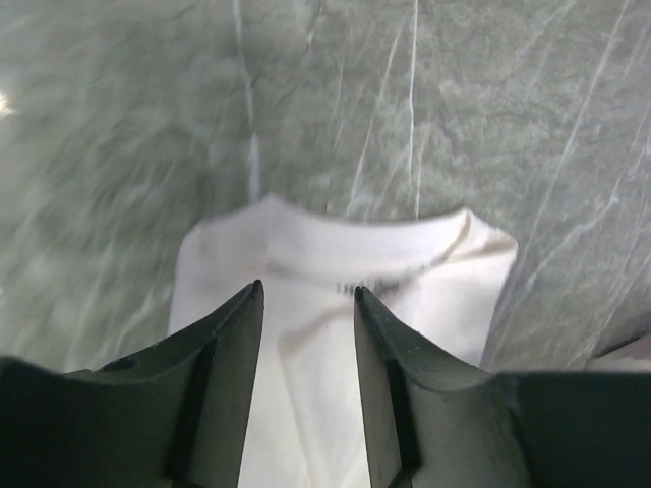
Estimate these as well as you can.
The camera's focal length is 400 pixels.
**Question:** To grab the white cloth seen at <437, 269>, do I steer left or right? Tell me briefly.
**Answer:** Horizontally, the white cloth seen at <437, 269> is offset from the gripper to the right.

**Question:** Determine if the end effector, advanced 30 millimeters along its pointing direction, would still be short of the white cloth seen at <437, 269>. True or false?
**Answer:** True

